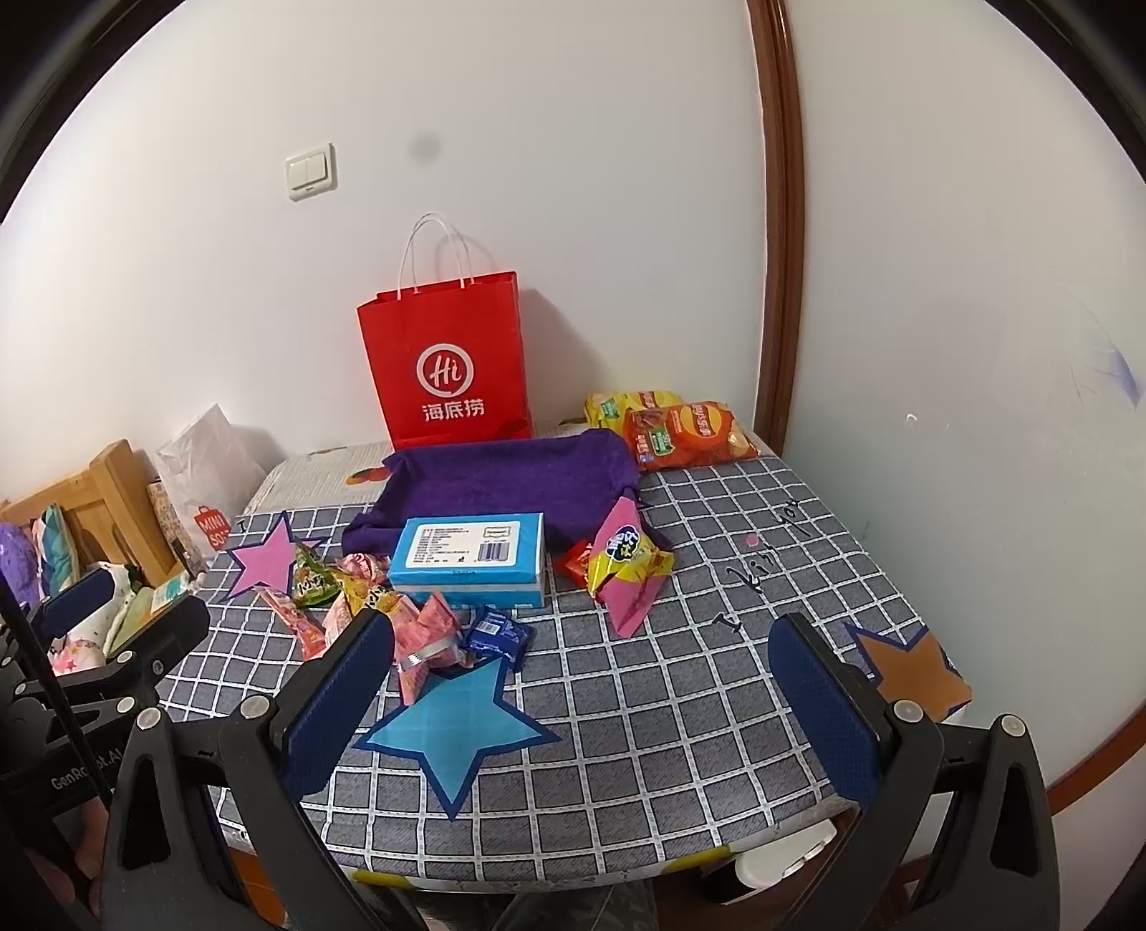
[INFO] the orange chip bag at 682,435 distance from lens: 63.2 cm.
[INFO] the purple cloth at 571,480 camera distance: 62.3 cm.
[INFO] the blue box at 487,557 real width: 9.6 cm.
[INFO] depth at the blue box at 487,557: 41.8 cm.
